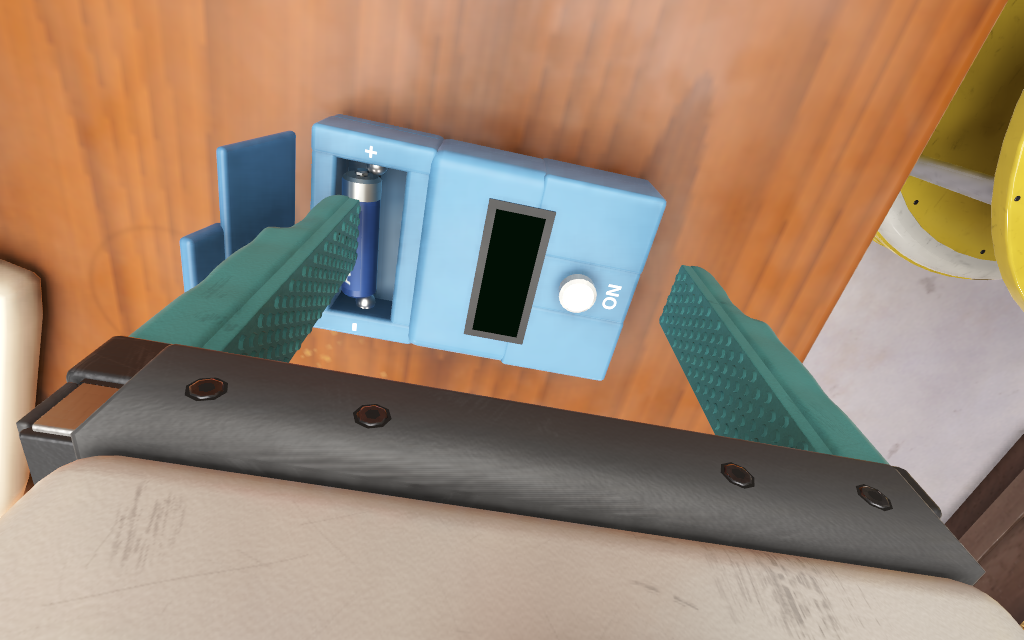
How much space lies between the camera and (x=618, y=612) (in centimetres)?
5.0

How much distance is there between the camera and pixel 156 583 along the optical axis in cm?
4.4

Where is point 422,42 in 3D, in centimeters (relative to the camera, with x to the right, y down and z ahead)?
(-3.2, -9.9, 18.8)

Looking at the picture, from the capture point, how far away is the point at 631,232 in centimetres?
19.1

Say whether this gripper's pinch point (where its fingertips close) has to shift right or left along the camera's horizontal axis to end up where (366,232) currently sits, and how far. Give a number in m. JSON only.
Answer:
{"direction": "left", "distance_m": 0.057}

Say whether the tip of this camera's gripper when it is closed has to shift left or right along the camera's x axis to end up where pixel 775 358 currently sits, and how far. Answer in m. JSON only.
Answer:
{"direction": "right", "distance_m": 0.064}

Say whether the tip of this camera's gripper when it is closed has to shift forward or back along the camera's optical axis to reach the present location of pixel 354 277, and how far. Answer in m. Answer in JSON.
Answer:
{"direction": "forward", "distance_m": 0.020}

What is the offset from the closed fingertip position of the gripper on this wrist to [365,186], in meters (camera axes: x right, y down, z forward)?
(-0.055, -0.028, 0.004)

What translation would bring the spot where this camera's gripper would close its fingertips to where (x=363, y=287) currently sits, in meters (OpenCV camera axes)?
(-0.061, 0.007, 0.024)

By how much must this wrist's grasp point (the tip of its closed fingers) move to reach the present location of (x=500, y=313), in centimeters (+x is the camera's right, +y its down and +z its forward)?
(-0.7, 1.7, 2.1)

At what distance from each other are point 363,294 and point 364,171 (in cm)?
4.8

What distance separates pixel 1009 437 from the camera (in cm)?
124.5

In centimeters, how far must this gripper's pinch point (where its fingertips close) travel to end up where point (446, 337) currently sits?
4.8

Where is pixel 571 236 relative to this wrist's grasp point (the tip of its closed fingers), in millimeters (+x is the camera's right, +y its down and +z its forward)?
(19, -11, 7)

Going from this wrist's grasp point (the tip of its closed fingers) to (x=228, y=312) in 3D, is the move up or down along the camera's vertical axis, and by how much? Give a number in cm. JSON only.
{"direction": "down", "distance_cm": 1.8}

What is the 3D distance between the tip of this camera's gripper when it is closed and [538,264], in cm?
1.4

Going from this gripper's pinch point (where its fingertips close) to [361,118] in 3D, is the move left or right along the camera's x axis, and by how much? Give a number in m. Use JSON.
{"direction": "left", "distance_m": 0.059}

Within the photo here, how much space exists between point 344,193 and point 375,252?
0.083ft

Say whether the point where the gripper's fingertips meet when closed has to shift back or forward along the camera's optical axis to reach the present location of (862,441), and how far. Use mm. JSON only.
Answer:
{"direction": "back", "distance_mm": 78}
